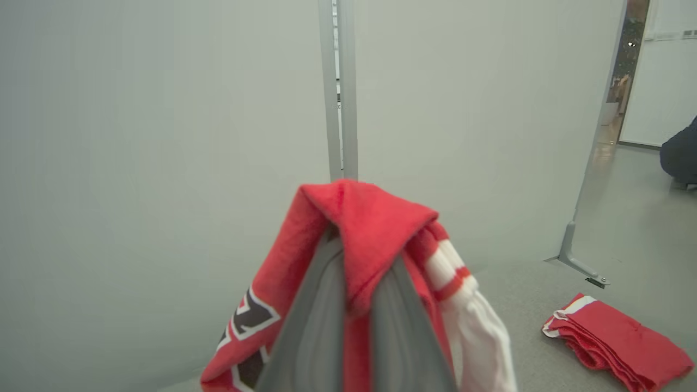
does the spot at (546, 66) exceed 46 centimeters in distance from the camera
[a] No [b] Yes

b

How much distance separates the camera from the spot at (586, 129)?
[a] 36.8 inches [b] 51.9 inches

a

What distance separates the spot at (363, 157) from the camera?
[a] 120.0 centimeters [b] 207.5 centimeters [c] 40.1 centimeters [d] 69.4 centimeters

d

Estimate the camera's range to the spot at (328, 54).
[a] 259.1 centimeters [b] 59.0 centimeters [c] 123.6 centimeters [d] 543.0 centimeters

b

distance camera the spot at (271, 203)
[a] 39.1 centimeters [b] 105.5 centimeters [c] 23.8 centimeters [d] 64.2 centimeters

d

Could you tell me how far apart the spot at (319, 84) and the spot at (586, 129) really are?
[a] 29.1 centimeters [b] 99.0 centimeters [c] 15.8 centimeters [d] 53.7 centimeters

b

